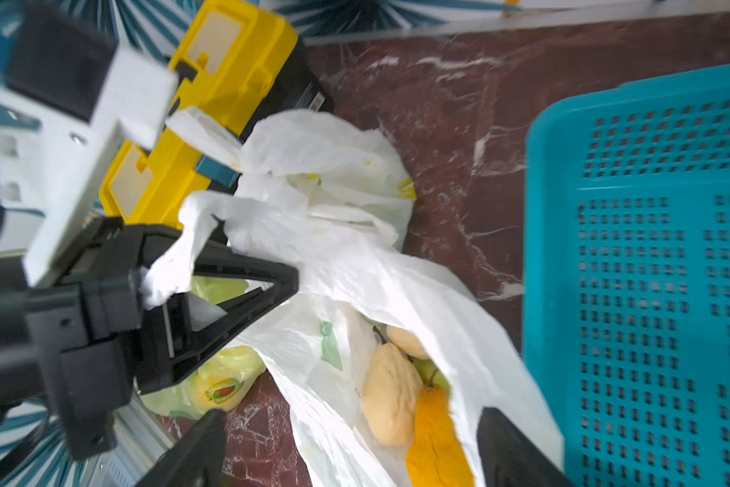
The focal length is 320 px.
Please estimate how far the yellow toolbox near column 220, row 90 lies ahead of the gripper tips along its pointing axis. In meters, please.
0.364 meters in the pointing direction.

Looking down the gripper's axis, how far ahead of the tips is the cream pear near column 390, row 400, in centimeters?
11.2 centimeters or so.

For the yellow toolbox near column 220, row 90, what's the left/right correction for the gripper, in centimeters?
Roughly 16.4 centimeters left.

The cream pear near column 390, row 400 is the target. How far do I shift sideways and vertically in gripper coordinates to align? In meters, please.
Move the gripper 0.030 meters right and 0.129 meters down.

